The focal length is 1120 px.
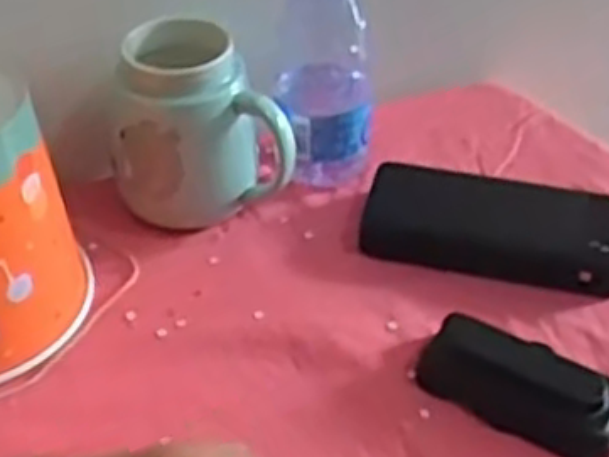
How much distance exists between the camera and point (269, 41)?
70.6 cm

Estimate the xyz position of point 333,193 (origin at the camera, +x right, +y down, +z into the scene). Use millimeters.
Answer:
(18, -23, 730)

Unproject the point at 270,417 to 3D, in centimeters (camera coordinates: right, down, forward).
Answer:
(-1.8, 9.8, 58.4)

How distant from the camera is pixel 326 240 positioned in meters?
0.69

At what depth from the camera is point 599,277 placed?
65.6 centimetres

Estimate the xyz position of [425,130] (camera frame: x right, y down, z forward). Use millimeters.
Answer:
(85, -69, 785)

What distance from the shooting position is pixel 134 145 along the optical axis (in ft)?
2.20

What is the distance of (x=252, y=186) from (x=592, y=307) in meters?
0.22

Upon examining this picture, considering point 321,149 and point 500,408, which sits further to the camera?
point 321,149

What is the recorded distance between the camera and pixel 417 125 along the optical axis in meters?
0.79

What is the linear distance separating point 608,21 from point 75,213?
604mm

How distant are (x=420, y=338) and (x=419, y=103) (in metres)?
0.24

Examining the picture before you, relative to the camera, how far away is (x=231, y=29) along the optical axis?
2.326 ft

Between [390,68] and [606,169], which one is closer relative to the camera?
[606,169]

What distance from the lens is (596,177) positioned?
2.458ft

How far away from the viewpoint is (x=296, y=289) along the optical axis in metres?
0.66

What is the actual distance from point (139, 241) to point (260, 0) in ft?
0.56

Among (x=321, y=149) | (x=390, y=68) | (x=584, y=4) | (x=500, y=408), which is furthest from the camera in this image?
(x=584, y=4)

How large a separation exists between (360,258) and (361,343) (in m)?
0.07

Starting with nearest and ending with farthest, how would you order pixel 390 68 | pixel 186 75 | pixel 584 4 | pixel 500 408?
pixel 500 408, pixel 186 75, pixel 390 68, pixel 584 4

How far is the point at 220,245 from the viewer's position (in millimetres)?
683

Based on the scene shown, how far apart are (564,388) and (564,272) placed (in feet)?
0.32

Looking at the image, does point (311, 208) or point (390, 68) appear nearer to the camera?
point (311, 208)
